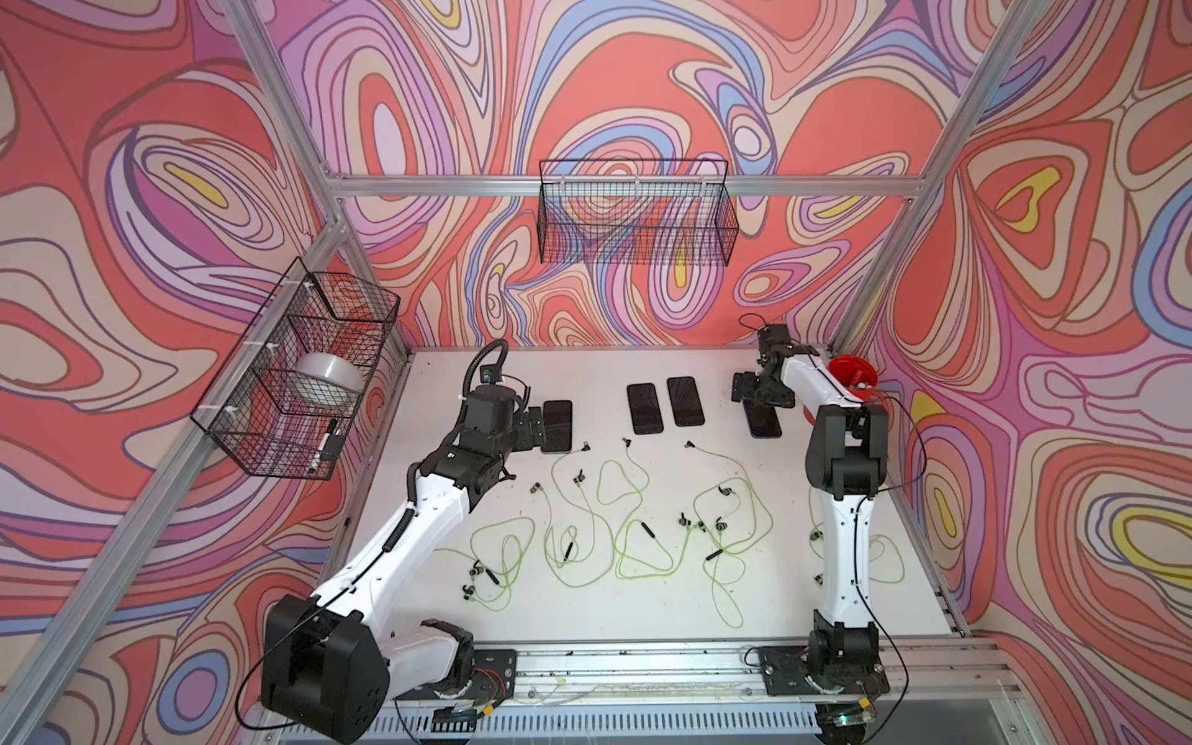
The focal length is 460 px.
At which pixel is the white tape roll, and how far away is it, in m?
(325, 375), 0.742 m
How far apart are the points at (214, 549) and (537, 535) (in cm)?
50.4
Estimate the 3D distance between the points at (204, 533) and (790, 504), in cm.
100.6
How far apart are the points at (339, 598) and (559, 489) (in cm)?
56.6
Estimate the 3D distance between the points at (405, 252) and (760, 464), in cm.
93.2
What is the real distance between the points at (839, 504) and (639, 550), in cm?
38.2
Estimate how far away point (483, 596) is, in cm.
83.5
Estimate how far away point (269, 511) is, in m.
0.777
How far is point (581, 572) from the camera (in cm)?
86.2
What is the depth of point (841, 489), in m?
0.649
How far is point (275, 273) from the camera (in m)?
0.781
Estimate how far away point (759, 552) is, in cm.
88.9
